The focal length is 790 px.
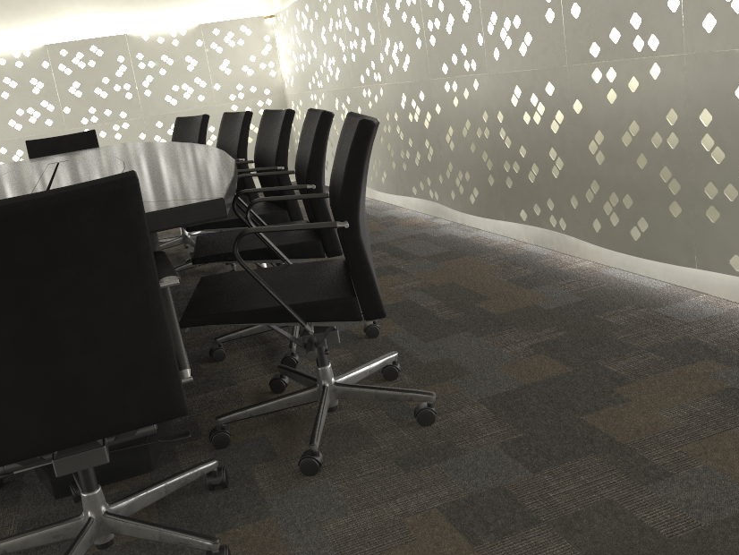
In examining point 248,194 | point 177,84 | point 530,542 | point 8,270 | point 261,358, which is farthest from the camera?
point 177,84

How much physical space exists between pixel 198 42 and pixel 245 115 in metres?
3.19

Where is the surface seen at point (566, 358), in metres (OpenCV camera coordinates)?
(0.55, 0.22, 2.22)

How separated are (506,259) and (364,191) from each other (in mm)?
1635

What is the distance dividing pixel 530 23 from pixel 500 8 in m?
0.23

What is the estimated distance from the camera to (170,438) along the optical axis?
1.61m

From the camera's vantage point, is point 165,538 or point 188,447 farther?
point 188,447

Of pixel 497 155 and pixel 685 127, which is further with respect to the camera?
pixel 497 155

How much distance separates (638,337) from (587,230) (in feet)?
2.53

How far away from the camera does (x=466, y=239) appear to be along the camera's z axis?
3.80m

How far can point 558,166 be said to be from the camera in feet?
10.4

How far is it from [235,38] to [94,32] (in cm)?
111

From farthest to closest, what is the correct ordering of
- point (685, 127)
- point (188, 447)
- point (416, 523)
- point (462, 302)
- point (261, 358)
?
point (462, 302) → point (261, 358) → point (685, 127) → point (188, 447) → point (416, 523)

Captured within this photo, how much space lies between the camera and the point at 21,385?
132 centimetres

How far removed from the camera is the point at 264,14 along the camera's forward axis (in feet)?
21.8

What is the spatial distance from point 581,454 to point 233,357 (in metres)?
1.31

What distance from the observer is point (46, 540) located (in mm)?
1551

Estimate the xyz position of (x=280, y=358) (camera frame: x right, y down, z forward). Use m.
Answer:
(-0.29, 0.26, 2.56)

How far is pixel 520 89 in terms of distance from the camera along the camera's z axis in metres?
3.32

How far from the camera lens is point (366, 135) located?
1692 mm

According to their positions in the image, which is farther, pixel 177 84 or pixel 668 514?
pixel 177 84

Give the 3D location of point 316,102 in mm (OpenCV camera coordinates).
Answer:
(-401, -1318, 5952)

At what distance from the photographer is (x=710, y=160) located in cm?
231
